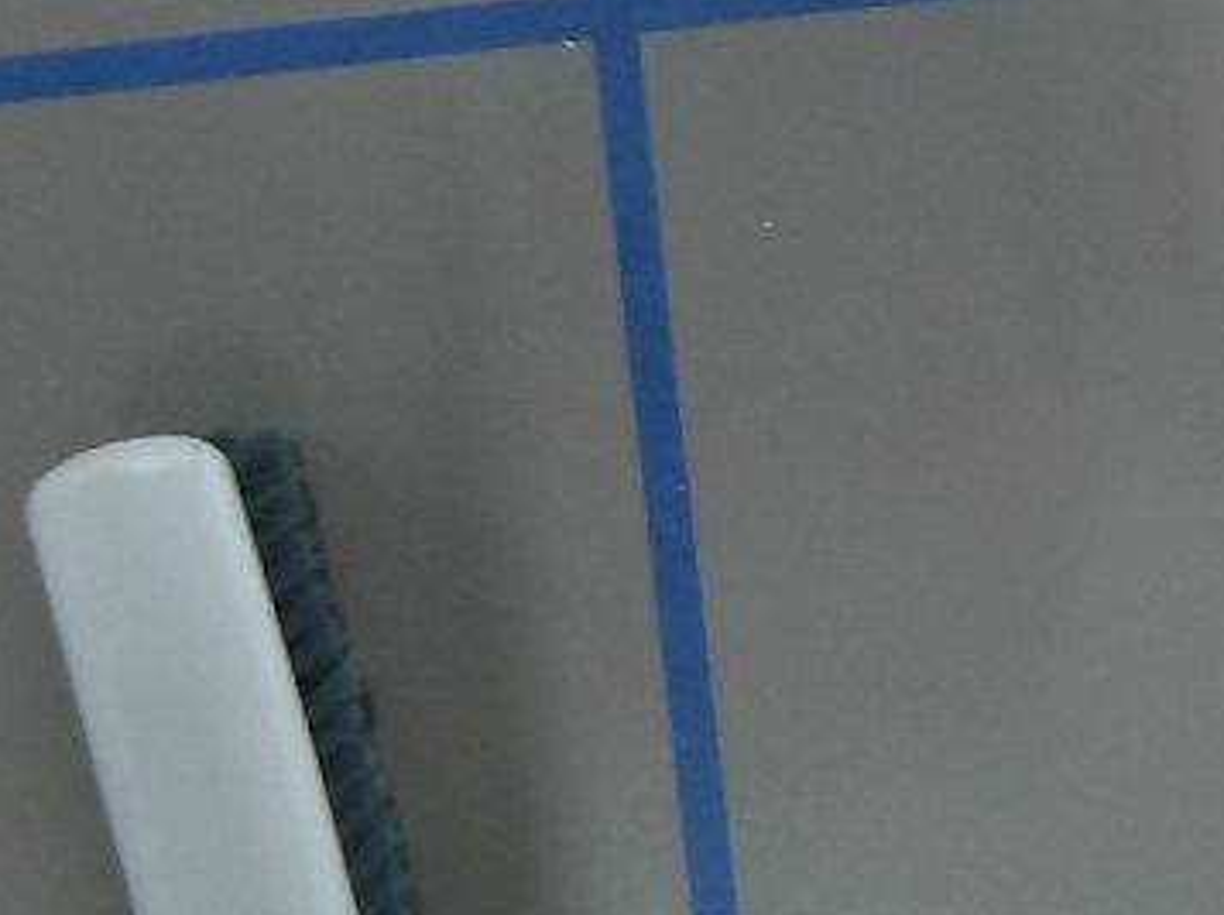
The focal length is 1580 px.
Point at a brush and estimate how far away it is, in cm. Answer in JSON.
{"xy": [217, 680], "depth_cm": 30.6}
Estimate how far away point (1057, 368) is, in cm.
34.1
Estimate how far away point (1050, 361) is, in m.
0.341
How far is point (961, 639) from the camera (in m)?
0.342
